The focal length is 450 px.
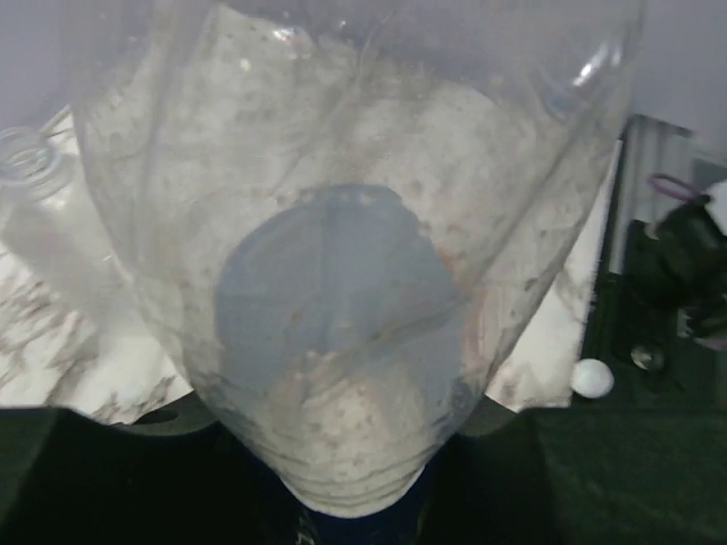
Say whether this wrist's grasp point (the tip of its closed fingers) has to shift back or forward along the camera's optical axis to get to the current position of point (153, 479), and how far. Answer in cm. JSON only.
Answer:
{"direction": "back", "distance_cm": 11.8}

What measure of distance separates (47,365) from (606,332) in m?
0.589

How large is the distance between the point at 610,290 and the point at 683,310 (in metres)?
0.085

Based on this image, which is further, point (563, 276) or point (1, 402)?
point (563, 276)

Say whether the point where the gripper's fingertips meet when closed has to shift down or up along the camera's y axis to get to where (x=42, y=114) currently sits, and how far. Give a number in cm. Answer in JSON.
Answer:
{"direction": "up", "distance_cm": 23.4}

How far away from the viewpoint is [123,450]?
0.033 m

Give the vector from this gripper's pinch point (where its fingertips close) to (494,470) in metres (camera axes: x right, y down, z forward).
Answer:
(0.016, -0.005, -0.118)

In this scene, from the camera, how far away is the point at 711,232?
1.314ft

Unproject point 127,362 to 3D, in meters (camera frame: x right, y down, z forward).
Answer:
(-0.239, 0.085, 0.441)

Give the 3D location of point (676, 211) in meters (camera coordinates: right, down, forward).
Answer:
(0.305, -0.065, 0.434)

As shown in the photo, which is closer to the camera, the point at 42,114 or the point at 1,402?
the point at 1,402

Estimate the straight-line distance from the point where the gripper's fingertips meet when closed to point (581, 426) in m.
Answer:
0.118

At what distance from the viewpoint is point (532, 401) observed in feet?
1.500

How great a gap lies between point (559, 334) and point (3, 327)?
58.6 cm

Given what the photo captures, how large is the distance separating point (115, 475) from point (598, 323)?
552mm

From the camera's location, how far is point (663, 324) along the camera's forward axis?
19.97 inches

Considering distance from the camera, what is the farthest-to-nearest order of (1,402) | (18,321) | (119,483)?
1. (18,321)
2. (1,402)
3. (119,483)

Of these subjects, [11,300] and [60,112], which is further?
[60,112]

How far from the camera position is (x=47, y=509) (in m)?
0.030

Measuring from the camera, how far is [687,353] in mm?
493

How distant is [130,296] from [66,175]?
0.408 ft

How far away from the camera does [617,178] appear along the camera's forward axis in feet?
2.012

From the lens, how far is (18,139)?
0.280 meters

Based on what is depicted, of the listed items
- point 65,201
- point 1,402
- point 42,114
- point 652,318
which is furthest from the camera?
point 42,114

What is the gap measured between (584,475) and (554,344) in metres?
0.500

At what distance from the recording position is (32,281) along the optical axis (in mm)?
474

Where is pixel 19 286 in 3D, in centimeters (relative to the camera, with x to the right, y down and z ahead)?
(-37.1, 0.9, 47.0)
